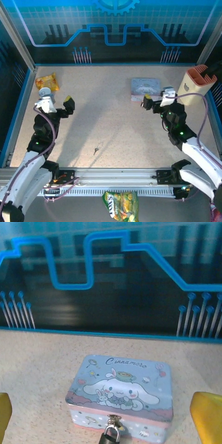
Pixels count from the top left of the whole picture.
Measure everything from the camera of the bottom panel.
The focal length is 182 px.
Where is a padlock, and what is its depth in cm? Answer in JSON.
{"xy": [109, 435], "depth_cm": 30.0}
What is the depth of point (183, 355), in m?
0.477
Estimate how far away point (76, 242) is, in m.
0.485
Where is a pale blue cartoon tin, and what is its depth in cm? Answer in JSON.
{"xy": [122, 393], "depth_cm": 30.7}
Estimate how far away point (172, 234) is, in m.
0.428
